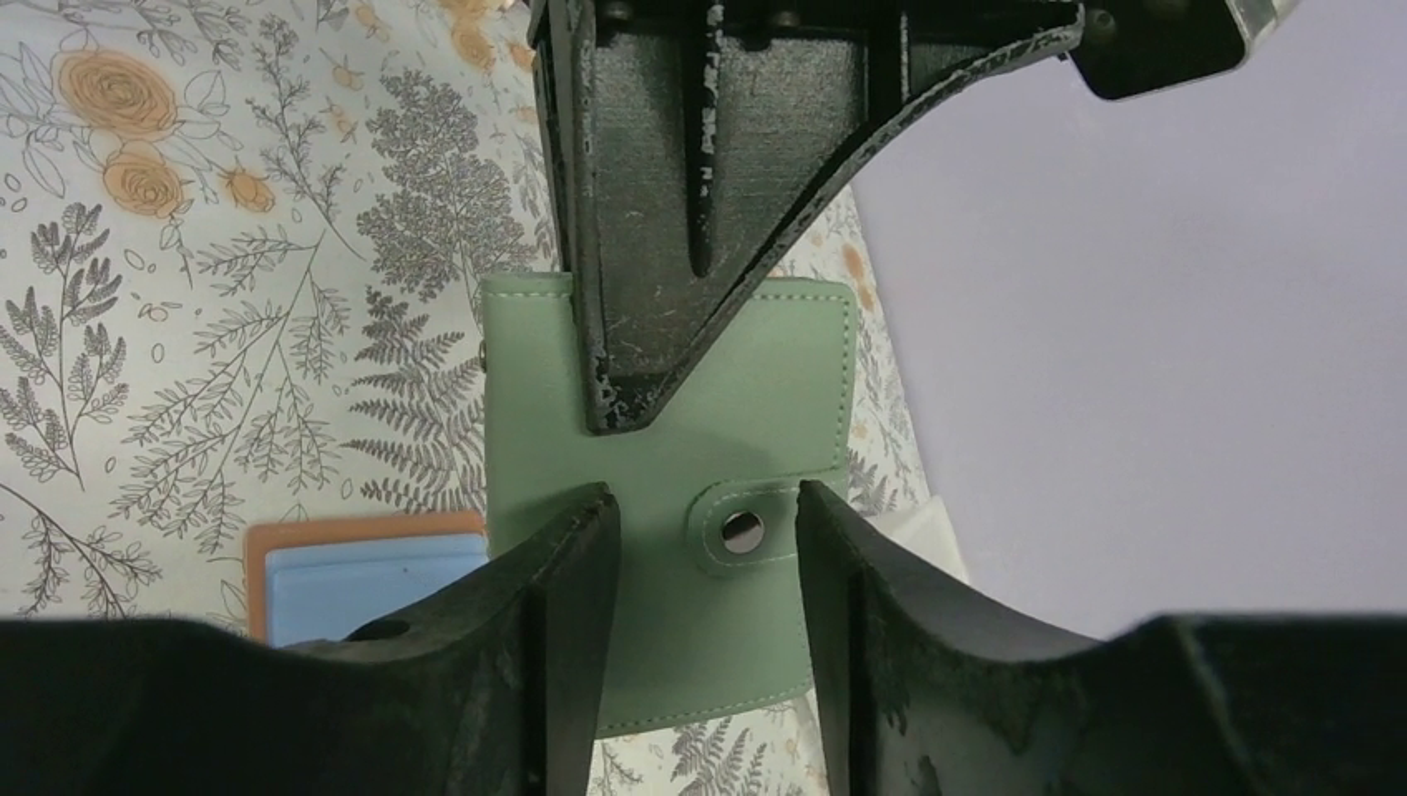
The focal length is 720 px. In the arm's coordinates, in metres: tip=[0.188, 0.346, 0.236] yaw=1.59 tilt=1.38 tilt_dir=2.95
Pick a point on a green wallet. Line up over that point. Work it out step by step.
Green wallet: pixel (701, 473)
Where the gripper would land: (698, 496)
Error right in the picture ≈ -0.001 m
Error up in the picture ≈ 0.004 m
Picture right, in the arm's axes = (cos(yaw), sin(yaw)) = (cos(1.59), sin(1.59)) = (-0.019, 1.000)
Picture up, in the arm's axes = (-sin(yaw), cos(yaw)) = (-1.000, -0.019)
Move = error right × picture right + error up × picture up = -0.001 × (-0.019, 1.000) + 0.004 × (-1.000, -0.019) = (-0.004, -0.001) m
Goal = tip + move = (0.188, 0.346) + (-0.004, -0.001) = (0.184, 0.345) m
Length of the move = √((-0.004)² + (-0.001)²) = 0.004 m
Already lined up (within 0.02 m)? 0.004 < 0.02, so yes
